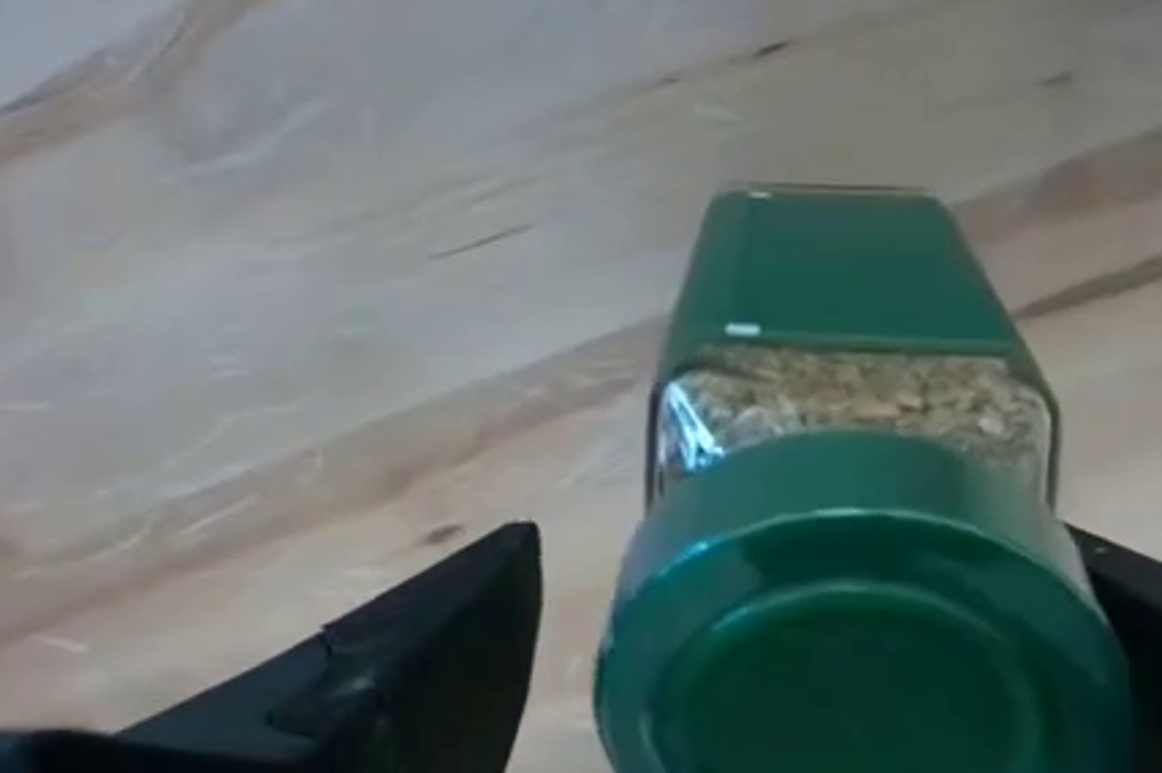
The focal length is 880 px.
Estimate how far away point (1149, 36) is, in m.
0.142
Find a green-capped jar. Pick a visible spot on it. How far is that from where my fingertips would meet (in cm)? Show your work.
Where the fingertips would meet: pixel (765, 554), depth ≈ 11.0 cm
Green-capped jar: pixel (861, 709), depth ≈ 7.2 cm
Forward = object depth − fingertip depth = 7.2 − 11.0 = -3.8 cm
Right of the fingertips ≈ 0.4 cm
Down from the fingertips ≈ 0.6 cm
Total distance = √(forward² + right² + down²) = √((-3.8)² + 0.4² + 0.6²) = 3.9 cm
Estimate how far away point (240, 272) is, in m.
0.183
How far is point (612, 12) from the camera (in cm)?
15.1
